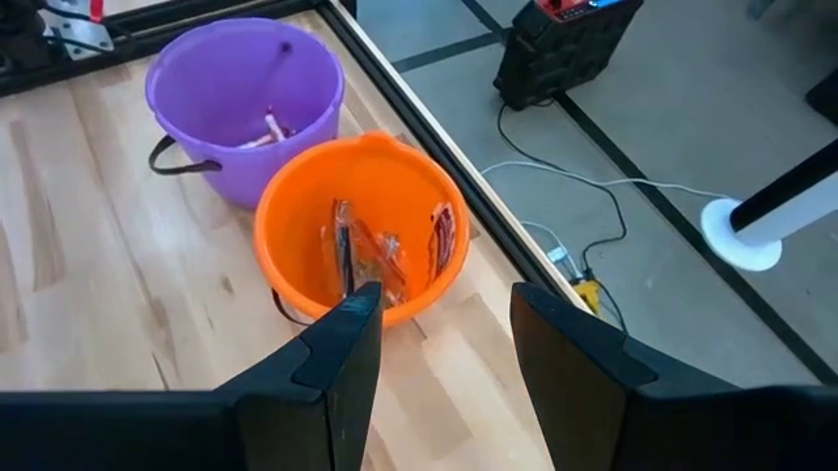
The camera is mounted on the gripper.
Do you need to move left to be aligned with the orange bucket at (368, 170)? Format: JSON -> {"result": true}
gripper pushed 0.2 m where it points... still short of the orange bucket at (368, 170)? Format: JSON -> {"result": true}
